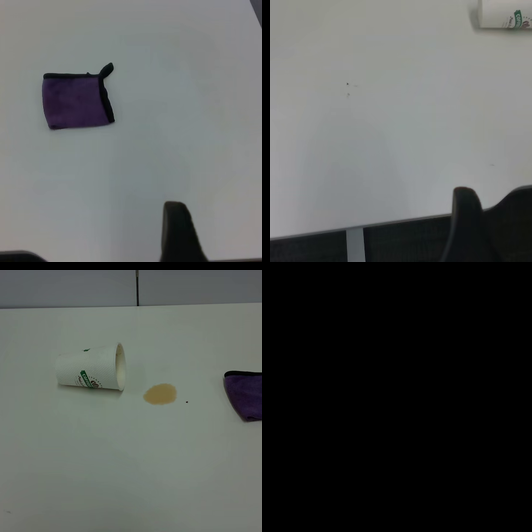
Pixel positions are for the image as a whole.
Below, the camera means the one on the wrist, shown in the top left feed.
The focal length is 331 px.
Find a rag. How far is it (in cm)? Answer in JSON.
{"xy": [78, 102], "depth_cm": 57.9}
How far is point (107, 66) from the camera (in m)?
0.633
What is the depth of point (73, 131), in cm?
55.8
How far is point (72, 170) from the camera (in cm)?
52.0
